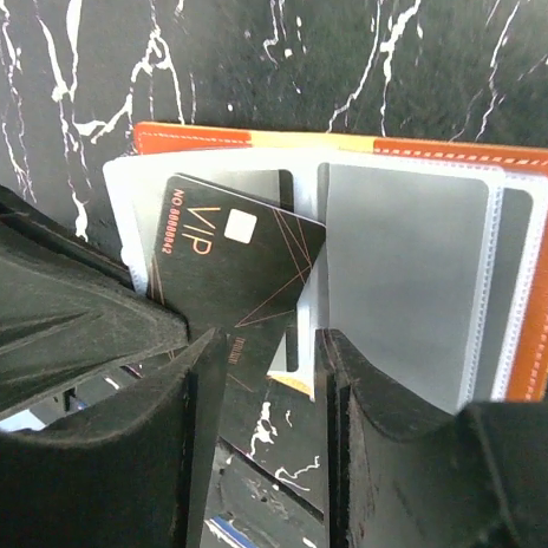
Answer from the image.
How much space is there between your fingertips and the dark credit card @ [229, 274], in centimeters? Digits only.
=> 2.9
